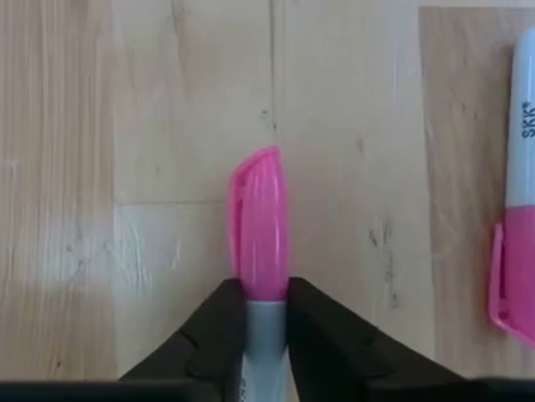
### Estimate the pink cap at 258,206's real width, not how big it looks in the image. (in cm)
Somewhere near 1.4 cm.

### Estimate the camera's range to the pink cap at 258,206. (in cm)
9.7 cm from the camera.

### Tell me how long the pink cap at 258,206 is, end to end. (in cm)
Estimated 3.6 cm.

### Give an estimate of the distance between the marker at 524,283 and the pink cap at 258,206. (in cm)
7.0 cm or so.

